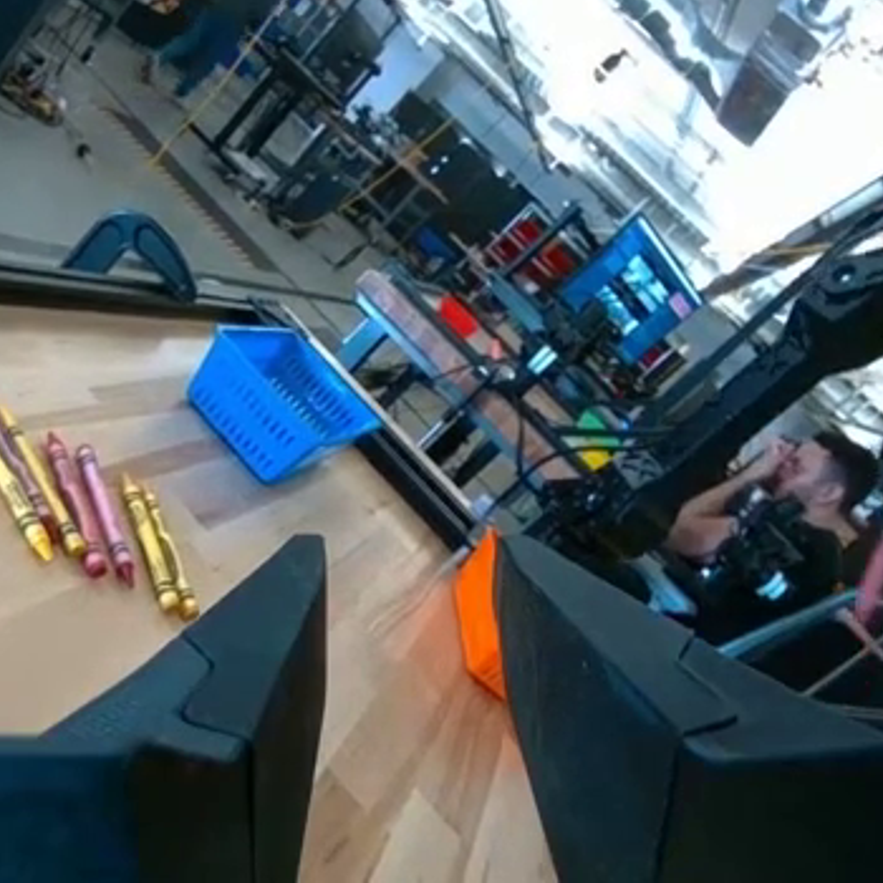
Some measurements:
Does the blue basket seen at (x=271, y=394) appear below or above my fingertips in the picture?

above

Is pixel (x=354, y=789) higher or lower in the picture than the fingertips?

lower

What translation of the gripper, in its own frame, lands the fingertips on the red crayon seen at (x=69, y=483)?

5.7 inches to the left, 4.0 inches down, 10.5 inches forward

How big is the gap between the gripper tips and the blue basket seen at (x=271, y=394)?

around 17.5 inches

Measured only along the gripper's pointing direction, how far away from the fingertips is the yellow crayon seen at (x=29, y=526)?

around 8.7 inches

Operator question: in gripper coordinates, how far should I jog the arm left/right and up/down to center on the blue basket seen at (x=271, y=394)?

2.4 inches to the left, 4.1 inches down

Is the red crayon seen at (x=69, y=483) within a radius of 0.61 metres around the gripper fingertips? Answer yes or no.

yes

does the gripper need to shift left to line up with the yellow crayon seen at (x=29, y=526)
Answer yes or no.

yes

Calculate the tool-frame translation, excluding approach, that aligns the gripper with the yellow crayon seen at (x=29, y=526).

5.8 inches to the left, 4.0 inches down

